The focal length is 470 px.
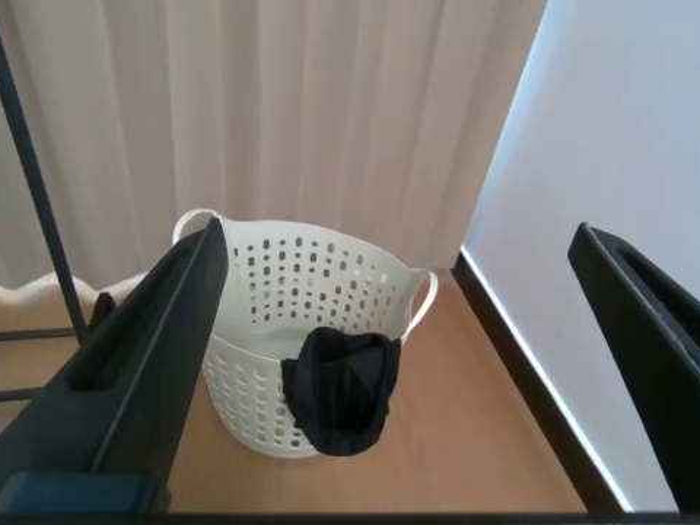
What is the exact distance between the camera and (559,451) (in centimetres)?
99.0

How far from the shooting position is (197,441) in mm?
939

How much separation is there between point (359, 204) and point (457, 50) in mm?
428

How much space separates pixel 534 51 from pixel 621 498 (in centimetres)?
94.4

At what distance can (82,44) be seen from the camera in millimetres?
893

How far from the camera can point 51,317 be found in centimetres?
113.9

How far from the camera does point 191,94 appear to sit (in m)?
0.957

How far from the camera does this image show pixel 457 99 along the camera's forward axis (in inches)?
42.96

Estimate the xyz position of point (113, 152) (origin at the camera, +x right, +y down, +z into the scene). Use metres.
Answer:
(-0.516, -0.240, 1.041)

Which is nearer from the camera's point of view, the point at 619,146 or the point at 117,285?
the point at 619,146

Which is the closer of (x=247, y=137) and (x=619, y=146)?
(x=619, y=146)

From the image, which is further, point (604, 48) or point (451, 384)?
point (451, 384)

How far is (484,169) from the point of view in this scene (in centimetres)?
122.0

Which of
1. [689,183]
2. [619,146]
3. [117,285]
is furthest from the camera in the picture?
[117,285]

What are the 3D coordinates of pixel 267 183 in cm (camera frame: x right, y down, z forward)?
(-18.7, -18.2, 109.4)

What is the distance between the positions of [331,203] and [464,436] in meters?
0.629

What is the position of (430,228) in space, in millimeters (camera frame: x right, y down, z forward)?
(231, -95, 1323)

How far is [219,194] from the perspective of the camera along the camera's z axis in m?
1.134

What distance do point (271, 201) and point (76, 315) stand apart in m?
0.474

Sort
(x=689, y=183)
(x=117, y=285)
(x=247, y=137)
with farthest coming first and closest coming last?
(x=117, y=285) > (x=247, y=137) > (x=689, y=183)

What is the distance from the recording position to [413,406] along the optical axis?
1.055 m

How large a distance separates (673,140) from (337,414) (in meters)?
0.686

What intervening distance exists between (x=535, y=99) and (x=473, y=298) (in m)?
0.558
